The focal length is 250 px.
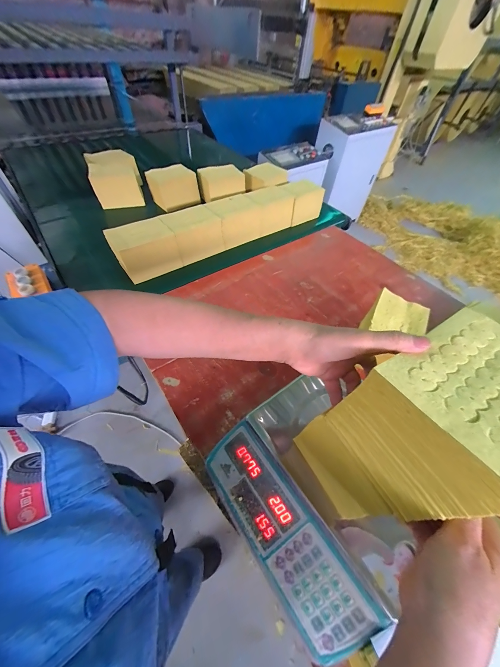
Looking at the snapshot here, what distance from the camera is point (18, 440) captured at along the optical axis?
7.31 inches

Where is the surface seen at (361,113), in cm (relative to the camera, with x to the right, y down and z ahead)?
(93.5, -183.8, 204.8)

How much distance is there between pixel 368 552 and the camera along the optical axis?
316 mm

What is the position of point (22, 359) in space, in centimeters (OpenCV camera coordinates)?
(-17.3, 2.0, 18.7)

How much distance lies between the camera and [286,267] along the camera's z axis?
84.0cm

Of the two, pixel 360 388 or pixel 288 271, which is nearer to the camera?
pixel 360 388

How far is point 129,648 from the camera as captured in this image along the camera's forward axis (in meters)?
0.18

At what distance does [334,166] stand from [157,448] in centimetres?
234.3

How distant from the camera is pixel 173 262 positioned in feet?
2.50

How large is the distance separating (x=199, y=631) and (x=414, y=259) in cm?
284.9

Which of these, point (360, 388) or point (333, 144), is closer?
point (360, 388)

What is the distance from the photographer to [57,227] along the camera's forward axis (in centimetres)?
87.4

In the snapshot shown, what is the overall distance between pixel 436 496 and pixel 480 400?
0.09m

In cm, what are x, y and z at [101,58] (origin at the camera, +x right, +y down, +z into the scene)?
(-72.8, -134.8, 120.1)

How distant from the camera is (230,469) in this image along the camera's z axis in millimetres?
411

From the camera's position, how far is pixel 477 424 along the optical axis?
18.0cm

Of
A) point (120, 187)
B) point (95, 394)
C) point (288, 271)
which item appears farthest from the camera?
point (120, 187)

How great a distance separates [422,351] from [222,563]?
1342 mm

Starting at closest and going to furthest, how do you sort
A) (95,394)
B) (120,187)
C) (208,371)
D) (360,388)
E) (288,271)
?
(360,388) → (95,394) → (208,371) → (288,271) → (120,187)

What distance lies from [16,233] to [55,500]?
3.701ft

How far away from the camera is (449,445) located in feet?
0.58

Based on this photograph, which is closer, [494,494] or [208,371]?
[494,494]

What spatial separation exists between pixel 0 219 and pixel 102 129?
0.96 meters
